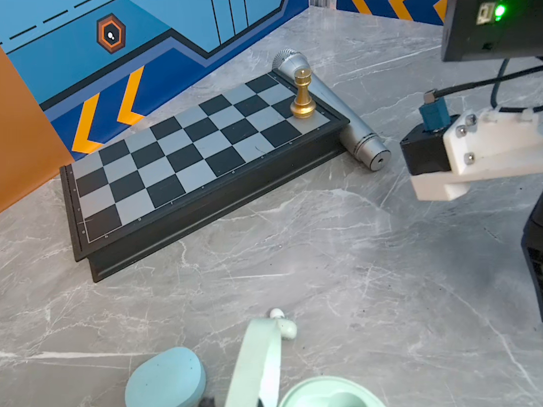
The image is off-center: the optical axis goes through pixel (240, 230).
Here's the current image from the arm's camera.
How is the silver cylinder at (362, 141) positioned relative to the camera? Give its x, y, z in millimetres, where the axes are x forward, y left, z up. [354, -141, 85]
